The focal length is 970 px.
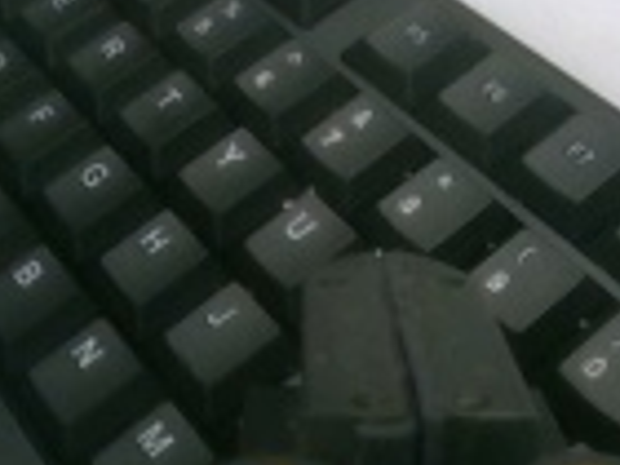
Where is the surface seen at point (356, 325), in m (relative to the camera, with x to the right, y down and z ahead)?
(0.004, 0.009, 0.094)

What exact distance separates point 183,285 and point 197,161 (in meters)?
0.023

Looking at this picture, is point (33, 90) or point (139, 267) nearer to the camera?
point (139, 267)

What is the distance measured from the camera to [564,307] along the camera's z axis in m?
0.136

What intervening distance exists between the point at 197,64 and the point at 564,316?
0.081 meters

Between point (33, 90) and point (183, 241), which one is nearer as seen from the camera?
point (183, 241)

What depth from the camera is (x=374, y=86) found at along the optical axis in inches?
6.66

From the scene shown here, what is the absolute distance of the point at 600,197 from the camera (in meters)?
0.145

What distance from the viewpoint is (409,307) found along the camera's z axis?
0.317 feet

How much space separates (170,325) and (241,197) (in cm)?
2.4

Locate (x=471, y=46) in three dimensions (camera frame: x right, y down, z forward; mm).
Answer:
(27, -32, 166)

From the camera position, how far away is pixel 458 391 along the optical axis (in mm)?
81

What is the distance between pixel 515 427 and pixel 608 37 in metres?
0.135

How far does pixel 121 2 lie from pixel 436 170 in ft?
0.251

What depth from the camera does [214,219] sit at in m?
0.154

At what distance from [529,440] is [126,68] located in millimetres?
120

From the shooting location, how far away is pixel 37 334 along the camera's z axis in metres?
0.149

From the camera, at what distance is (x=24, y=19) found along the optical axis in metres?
0.188

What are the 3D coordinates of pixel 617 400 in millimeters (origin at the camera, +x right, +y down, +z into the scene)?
(40, 22, 127)

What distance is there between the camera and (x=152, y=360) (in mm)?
146
